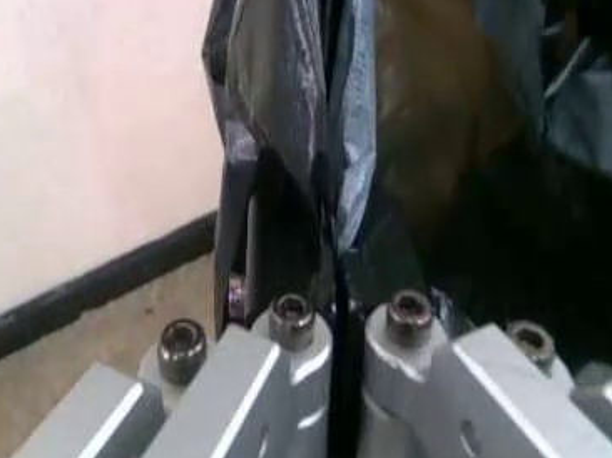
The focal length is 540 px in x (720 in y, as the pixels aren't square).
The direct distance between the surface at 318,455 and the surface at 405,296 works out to 2.6 cm.
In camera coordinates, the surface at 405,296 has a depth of 9.8 cm.
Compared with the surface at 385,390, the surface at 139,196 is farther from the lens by 49.8 cm.
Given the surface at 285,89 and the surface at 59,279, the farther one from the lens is the surface at 59,279.
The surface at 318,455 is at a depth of 9.8 cm.
